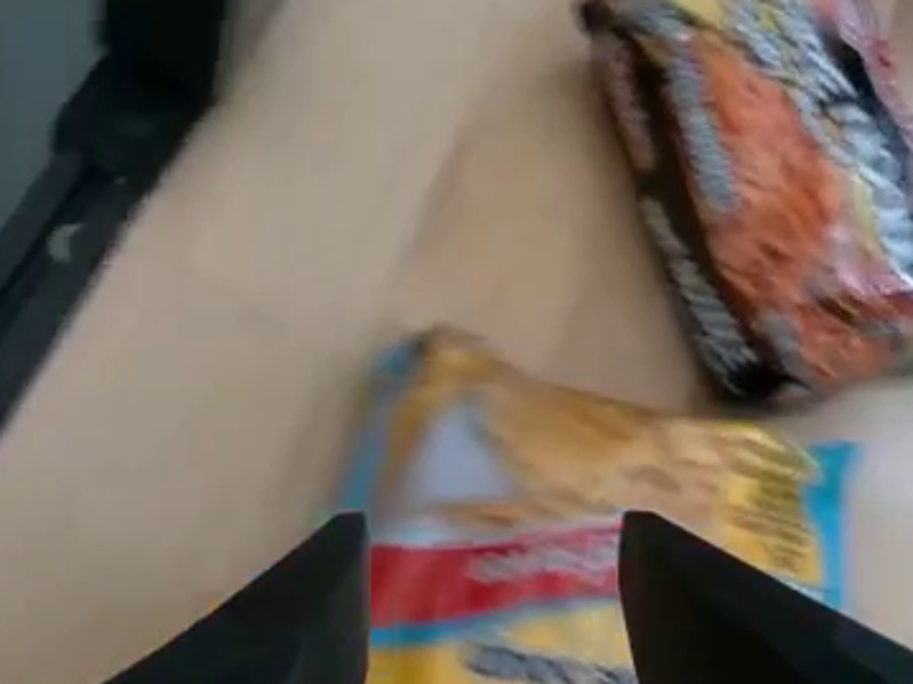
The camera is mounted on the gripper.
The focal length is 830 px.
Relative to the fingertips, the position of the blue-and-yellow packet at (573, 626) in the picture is lower.
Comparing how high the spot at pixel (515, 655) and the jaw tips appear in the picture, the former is lower.
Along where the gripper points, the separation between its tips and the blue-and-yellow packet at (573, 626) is 1.4 inches.
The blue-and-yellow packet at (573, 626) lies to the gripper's right.
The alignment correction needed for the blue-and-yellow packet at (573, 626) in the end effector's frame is 0.7 inches to the right and 1.6 inches down.
